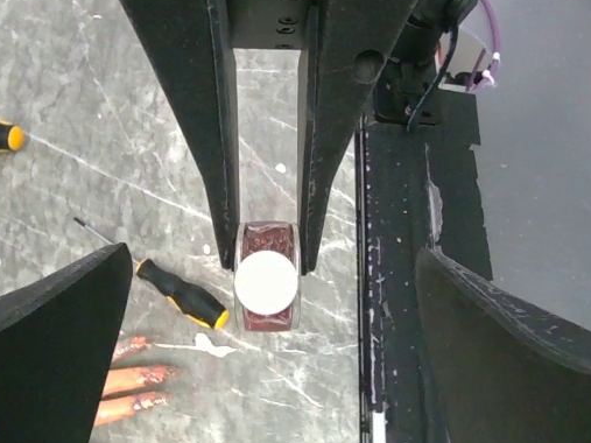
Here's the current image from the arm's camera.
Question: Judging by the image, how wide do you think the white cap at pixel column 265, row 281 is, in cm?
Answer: Close to 1.5 centimeters.

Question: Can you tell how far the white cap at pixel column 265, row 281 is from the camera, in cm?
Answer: 12.1 centimeters from the camera.

